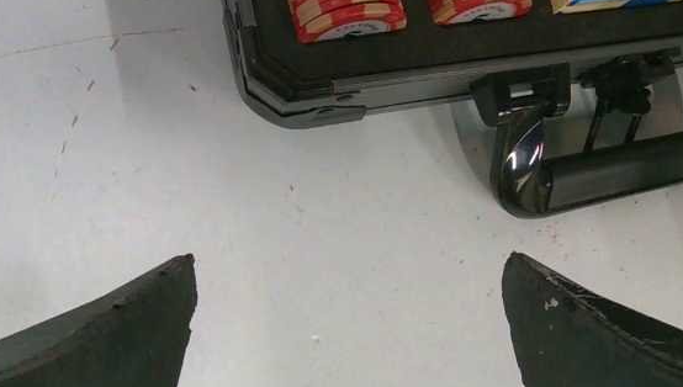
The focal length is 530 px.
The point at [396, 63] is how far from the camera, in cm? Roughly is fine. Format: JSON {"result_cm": 19}
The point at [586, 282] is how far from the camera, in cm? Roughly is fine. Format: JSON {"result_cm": 25}
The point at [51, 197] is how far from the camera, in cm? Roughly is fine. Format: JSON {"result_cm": 20}
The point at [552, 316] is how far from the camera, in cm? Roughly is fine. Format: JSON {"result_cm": 11}
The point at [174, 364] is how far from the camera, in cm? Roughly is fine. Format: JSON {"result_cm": 13}
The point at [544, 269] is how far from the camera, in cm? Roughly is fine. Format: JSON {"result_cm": 12}
